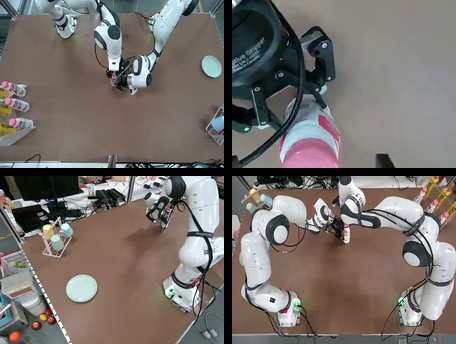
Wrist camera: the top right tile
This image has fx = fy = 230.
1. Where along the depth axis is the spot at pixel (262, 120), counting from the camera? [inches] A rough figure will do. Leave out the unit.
9
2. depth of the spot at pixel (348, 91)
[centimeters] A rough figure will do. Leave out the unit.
35
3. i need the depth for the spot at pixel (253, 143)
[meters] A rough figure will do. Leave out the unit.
0.35
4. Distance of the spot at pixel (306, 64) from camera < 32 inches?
yes
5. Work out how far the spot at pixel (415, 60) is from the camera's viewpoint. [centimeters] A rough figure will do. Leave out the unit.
36
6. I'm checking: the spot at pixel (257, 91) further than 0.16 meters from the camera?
yes
